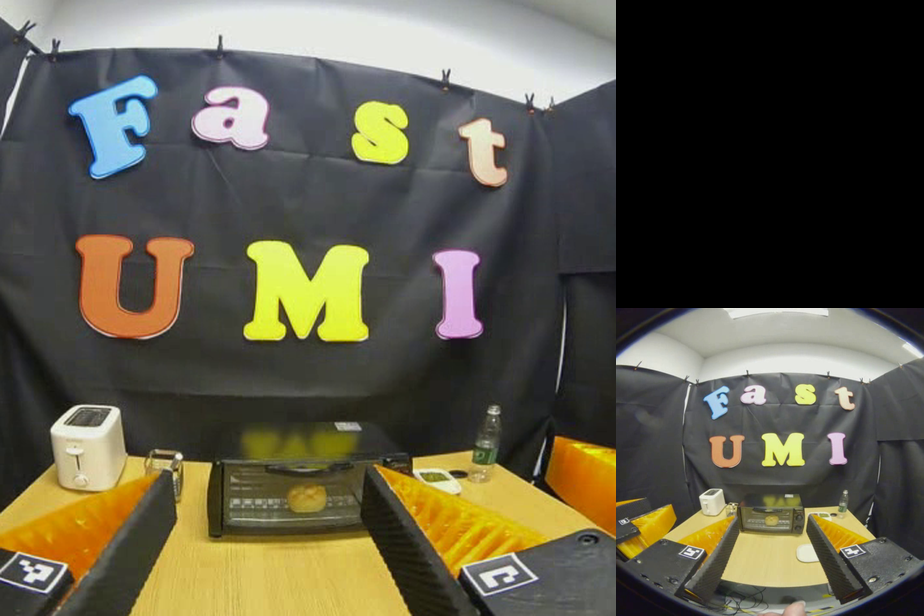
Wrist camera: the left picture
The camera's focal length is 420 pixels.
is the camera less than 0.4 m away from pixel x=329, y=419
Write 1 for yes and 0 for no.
0

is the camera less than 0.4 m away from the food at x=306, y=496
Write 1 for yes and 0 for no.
0

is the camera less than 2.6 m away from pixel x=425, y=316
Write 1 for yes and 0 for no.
1

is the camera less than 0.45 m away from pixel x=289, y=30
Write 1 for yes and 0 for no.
0

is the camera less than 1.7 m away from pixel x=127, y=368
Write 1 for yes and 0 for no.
1

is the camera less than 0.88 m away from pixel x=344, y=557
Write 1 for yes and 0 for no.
1

